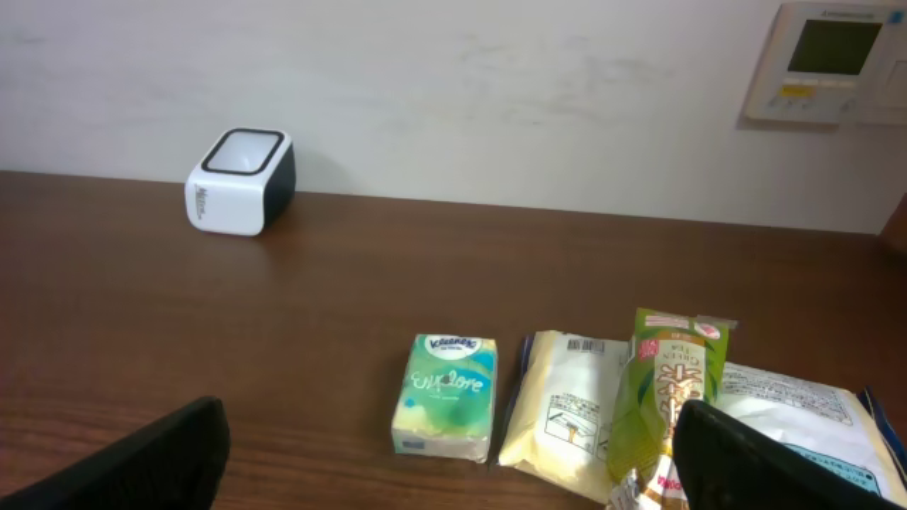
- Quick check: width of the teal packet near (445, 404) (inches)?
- 2.1 in
